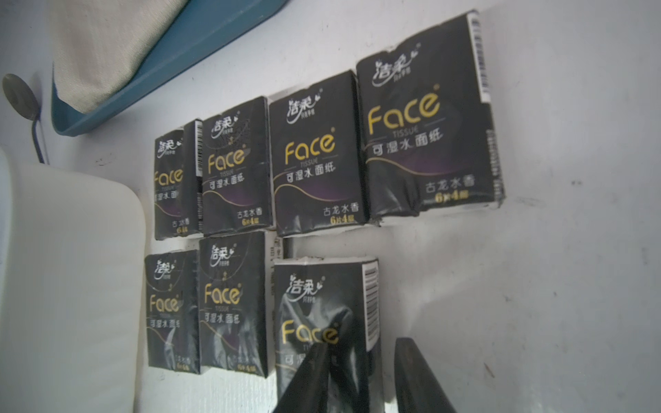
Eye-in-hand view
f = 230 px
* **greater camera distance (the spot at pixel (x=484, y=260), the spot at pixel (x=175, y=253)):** the spot at pixel (x=175, y=253)
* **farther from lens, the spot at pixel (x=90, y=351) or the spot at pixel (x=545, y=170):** the spot at pixel (x=90, y=351)
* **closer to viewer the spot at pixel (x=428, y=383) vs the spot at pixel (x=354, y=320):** the spot at pixel (x=428, y=383)
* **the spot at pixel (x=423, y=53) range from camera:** 8.3 cm
